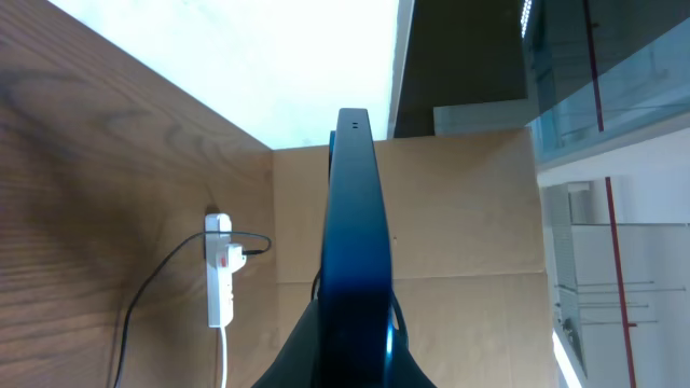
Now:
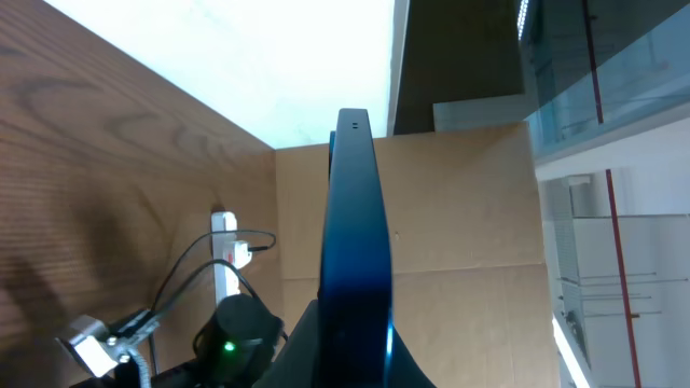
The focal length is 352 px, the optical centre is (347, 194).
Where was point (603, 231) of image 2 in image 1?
[601, 238]
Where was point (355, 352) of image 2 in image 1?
on the gripper
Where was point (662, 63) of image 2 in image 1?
[663, 71]
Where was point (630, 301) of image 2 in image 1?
[627, 309]
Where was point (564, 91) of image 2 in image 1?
[565, 98]
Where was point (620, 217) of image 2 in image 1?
[619, 225]
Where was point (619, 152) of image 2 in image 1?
[619, 160]
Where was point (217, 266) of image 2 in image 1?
[210, 270]
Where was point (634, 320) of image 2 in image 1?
[631, 329]
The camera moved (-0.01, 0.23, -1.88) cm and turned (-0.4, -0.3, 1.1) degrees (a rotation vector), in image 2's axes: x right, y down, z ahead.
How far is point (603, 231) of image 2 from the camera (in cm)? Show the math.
Match in image 1: (601, 238)
Lens distortion: small
Without the rotation = (601, 238) rotated by (0.4, 0.3, -1.1) degrees = (604, 231)
Disparity in x = 604 − 603 = 1 px, too small to triangulate
Depth ≈ 304.5 cm
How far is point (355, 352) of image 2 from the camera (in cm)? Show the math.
Match in image 1: it moves with the camera, so can't triangulate
Depth ≈ 6.2 cm
